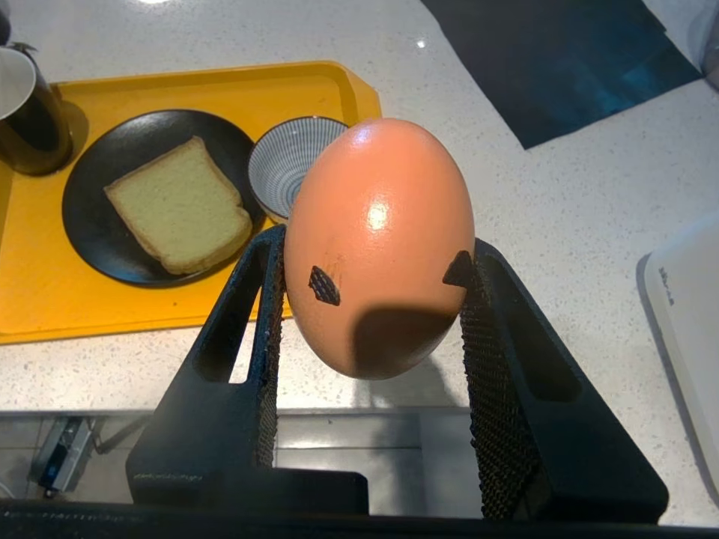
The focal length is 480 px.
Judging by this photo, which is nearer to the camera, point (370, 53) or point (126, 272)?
point (126, 272)

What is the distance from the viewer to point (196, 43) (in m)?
0.581

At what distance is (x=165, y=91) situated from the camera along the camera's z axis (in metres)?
0.544

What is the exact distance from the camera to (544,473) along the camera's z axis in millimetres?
66

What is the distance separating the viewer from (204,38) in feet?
1.916

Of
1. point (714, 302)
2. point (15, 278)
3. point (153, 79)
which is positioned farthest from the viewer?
point (153, 79)

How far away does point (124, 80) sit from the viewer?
1.747 feet

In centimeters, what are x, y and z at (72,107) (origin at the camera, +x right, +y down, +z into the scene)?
(-32.8, -18.5, 52.9)

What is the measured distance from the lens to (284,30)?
0.597 m

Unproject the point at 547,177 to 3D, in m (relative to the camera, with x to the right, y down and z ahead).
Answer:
(0.198, -0.099, 0.530)

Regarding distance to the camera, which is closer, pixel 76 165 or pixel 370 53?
pixel 76 165

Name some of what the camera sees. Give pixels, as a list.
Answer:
- egg [377,247]

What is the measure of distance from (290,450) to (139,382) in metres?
0.811

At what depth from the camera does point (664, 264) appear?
1.406ft

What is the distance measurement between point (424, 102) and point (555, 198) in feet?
0.591

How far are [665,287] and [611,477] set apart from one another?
0.425m

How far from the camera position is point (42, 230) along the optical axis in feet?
1.537

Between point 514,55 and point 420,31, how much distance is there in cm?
11.8
